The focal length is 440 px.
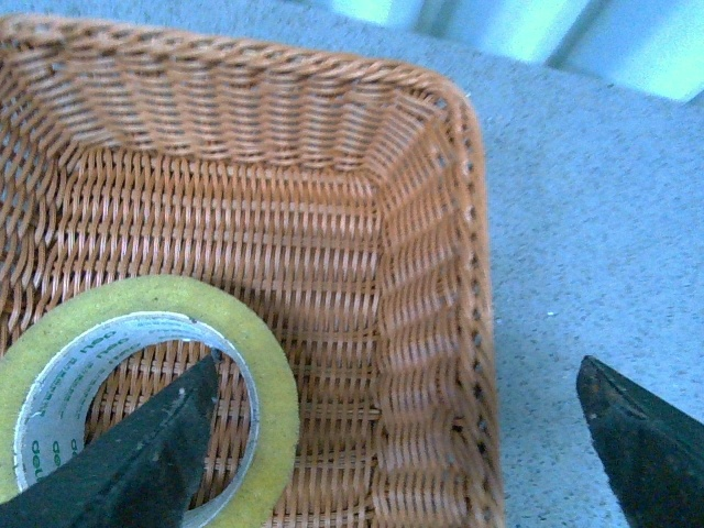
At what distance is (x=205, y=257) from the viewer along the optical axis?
0.227m

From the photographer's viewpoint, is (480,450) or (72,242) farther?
(72,242)

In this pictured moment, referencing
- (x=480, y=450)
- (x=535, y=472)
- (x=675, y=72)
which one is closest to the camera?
(x=480, y=450)

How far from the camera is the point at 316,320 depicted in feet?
0.741

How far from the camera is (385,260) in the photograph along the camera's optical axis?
0.238 meters

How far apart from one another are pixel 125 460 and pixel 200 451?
0.093ft

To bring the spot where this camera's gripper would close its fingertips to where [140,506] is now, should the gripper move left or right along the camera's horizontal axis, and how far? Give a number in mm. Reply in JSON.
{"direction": "left", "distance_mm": 44}

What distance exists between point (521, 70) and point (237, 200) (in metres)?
0.246

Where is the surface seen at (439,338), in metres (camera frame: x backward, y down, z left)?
(-0.190, 0.030, -0.037)

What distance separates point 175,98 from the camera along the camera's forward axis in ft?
0.727

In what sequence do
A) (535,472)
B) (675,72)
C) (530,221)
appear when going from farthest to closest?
(675,72) → (530,221) → (535,472)

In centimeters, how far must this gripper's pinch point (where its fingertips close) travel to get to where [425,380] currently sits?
9.7

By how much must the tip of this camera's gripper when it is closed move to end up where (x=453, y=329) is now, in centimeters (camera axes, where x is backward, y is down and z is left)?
(-8.4, 0.3, -3.5)

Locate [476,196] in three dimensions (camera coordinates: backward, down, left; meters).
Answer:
(-0.201, -0.034, -0.057)

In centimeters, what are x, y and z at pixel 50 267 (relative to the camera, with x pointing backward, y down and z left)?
(-21.3, -0.1, 14.9)

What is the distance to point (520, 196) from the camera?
291mm

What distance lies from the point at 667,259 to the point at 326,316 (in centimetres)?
23.8

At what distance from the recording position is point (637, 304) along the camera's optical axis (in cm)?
27.7

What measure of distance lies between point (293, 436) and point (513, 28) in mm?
331

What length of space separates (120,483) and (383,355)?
16.0 cm

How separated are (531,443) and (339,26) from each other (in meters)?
0.301

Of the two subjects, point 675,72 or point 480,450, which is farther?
point 675,72

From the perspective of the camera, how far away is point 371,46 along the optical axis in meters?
0.313

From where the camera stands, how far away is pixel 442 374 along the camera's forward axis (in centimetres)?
18.2

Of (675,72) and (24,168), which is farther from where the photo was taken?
(675,72)

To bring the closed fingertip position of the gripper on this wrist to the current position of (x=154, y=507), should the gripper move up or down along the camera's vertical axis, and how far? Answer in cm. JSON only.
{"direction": "down", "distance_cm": 2.1}

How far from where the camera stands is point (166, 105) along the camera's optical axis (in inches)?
8.86
